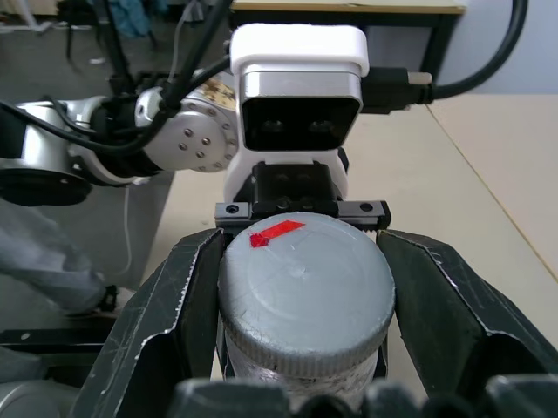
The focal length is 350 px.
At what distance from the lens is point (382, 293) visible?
0.278ft

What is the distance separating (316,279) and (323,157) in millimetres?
84

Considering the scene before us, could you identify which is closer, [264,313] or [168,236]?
[264,313]

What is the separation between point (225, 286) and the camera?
8.7 cm

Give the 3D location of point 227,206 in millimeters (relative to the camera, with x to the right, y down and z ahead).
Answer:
(-19, -1, 138)

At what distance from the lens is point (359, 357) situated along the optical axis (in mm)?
76

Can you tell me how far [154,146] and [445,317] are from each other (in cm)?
22.3

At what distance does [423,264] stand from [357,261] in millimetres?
18

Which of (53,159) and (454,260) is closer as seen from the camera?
(454,260)

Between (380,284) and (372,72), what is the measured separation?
0.281 ft

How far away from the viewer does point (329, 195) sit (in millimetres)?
148

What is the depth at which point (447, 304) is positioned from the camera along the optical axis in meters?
0.067

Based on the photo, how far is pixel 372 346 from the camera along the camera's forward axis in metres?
0.078

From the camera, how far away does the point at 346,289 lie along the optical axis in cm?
8.5

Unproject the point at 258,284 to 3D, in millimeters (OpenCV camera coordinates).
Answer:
(-4, 19, 86)

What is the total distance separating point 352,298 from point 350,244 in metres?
0.018

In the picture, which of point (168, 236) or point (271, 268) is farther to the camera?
point (168, 236)

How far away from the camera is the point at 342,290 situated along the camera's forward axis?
0.279 feet

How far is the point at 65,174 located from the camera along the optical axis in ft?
0.826

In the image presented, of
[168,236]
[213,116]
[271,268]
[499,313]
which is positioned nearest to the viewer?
[499,313]

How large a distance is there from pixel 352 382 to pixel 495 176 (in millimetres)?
453

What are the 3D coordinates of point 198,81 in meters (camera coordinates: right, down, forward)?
(-0.036, -0.060, 0.161)

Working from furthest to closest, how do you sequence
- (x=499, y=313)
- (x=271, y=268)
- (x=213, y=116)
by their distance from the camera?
1. (x=213, y=116)
2. (x=271, y=268)
3. (x=499, y=313)
